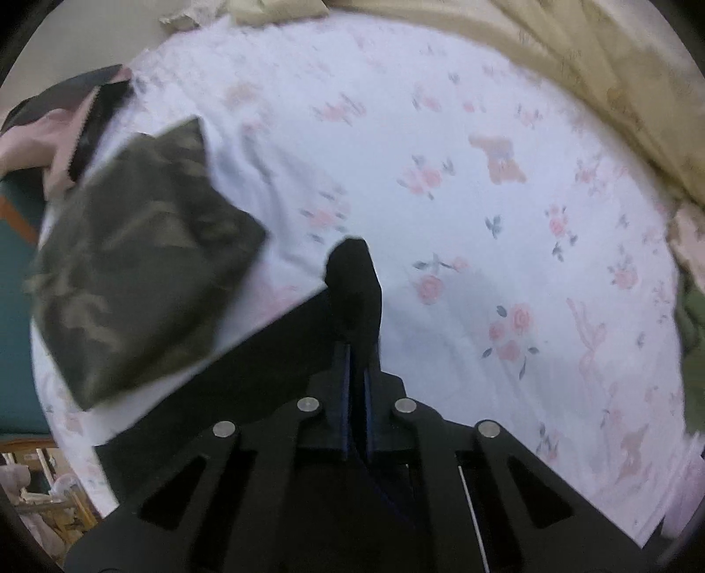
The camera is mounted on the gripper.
distance from camera to point x=391, y=226: 20.1 cm.
point x=461, y=155 / point x=527, y=270 distance: 11.5 cm.
camera range to point x=461, y=155: 21.0 cm.
point x=250, y=153 depth: 23.2 cm.
lens-to-point x=165, y=111 distance: 30.1 cm.
estimated depth of point x=527, y=270: 18.1 cm.
